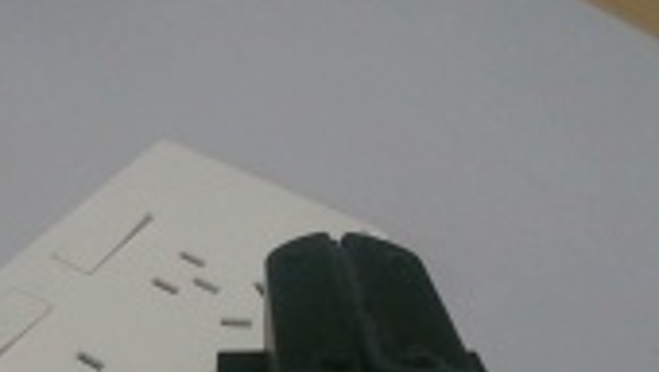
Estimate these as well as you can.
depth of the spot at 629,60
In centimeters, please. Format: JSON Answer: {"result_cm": 40}
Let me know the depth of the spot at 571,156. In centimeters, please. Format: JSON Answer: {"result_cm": 34}
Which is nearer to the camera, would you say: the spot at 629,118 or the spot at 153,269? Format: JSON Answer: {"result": "spot at 153,269"}
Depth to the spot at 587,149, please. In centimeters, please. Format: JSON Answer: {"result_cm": 34}
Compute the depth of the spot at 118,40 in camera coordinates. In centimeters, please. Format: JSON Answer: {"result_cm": 37}
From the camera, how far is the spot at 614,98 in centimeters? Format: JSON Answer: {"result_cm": 37}
